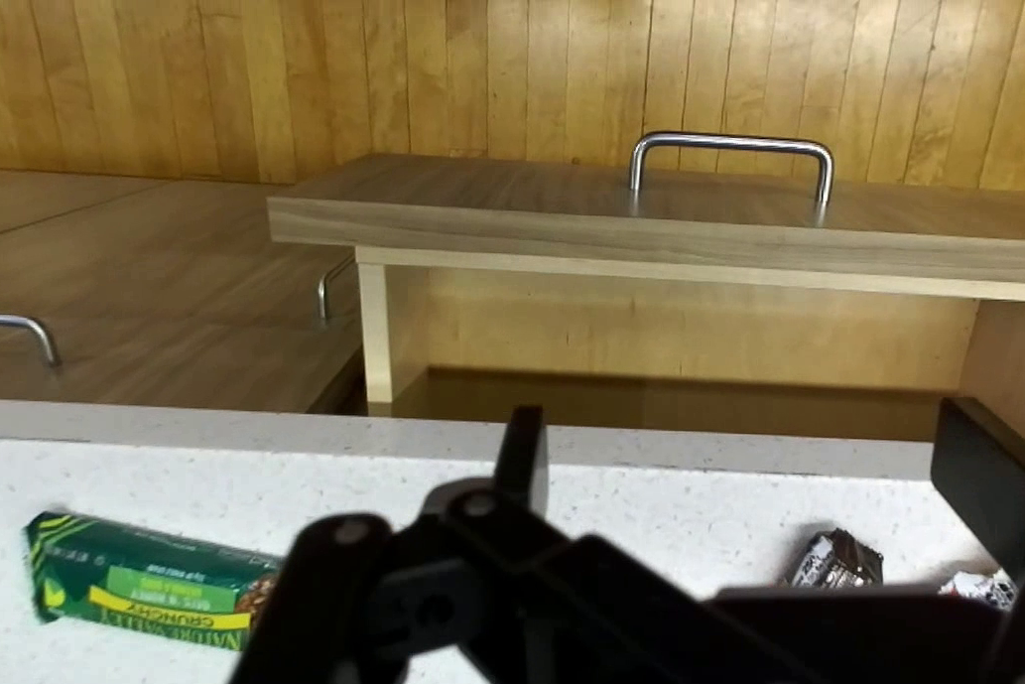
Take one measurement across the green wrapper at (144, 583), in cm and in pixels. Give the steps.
Actual span ~ 4.3 cm
Opposite edges: (136, 632), (154, 531)
Apparent span = sqrt((154 - 136)**2 + (632 - 531)**2) = 103 px
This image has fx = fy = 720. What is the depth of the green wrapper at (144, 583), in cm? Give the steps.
Distance = focal length * actual span / apparent span = 720 * 4.3 / 103 = 30.1 cm
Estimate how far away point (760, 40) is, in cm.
104.1
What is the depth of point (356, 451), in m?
0.315
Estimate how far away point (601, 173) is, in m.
0.431
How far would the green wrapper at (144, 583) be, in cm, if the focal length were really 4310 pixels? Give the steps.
Distance = focal length * actual span / apparent span = 4310 * 4.3 / 103 = 179.9 cm
